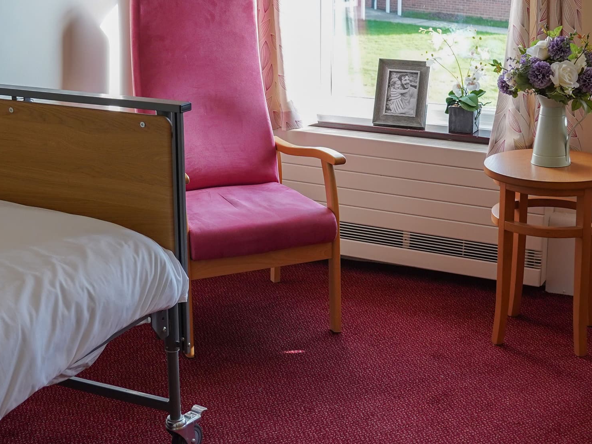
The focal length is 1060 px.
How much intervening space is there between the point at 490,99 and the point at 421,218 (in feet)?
1.75

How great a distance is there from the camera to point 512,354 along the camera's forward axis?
3427 millimetres

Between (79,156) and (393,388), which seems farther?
(393,388)

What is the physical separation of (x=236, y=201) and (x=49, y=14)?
94 cm

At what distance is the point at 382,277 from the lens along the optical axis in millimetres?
4122

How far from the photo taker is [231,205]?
3.51 metres

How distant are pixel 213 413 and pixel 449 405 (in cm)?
68

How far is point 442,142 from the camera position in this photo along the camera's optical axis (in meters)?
4.04

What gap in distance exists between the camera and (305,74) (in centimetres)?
436

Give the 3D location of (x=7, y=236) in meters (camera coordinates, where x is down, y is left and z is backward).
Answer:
(0.03, 0.69, -2.52)

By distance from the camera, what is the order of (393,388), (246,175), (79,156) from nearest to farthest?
1. (79,156)
2. (393,388)
3. (246,175)

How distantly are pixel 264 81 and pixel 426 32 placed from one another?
2.25 feet

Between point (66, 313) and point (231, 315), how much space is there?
4.84 ft

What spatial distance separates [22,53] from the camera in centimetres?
357

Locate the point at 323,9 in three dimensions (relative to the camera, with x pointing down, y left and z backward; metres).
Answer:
(-0.87, -0.11, -4.31)

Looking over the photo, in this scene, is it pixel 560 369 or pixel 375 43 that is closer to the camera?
pixel 560 369

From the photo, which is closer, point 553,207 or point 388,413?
point 388,413

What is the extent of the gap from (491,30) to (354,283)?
111cm

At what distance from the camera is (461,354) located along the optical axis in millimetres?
3437

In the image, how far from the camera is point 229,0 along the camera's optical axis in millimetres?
3858

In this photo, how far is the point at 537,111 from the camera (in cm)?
376

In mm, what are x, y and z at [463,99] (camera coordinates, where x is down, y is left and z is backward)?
(-468, -636, -4037)

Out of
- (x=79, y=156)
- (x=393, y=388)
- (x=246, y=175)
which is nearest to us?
(x=79, y=156)
